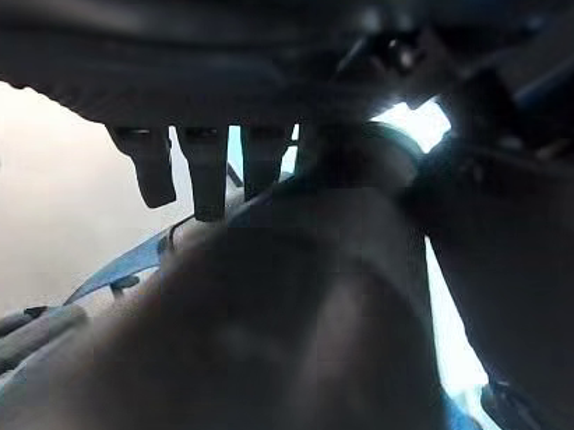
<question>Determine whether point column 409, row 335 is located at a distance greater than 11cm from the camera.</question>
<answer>No.</answer>
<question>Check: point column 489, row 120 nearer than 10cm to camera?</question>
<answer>Yes.</answer>
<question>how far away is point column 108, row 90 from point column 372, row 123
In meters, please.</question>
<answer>0.07m.</answer>
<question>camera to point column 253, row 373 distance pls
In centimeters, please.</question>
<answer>6cm.</answer>
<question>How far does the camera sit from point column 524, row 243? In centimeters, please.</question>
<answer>6cm.</answer>
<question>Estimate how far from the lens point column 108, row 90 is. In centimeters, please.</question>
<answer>7cm.</answer>
